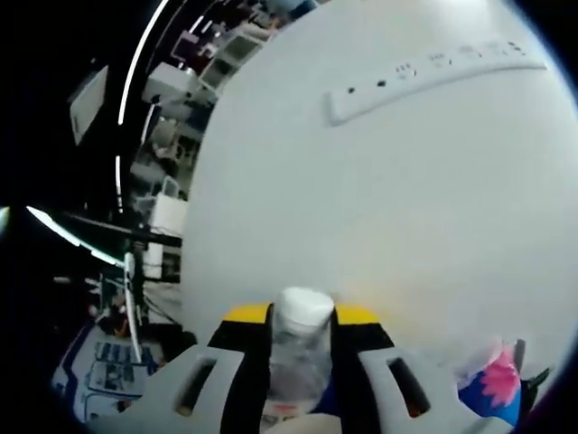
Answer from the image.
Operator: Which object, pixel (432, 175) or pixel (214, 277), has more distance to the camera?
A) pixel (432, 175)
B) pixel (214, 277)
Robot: B) pixel (214, 277)
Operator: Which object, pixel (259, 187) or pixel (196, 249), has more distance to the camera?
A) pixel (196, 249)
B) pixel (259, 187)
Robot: A) pixel (196, 249)
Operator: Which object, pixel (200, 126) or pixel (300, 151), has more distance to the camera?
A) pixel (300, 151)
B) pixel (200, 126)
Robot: B) pixel (200, 126)
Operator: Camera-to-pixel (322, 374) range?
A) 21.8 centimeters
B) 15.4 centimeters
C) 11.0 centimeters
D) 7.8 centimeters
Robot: C) 11.0 centimeters
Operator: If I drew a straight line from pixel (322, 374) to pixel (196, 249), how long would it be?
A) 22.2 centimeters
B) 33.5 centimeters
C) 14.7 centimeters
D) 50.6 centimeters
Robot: B) 33.5 centimeters
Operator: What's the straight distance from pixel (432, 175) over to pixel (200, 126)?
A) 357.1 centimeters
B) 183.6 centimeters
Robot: A) 357.1 centimeters
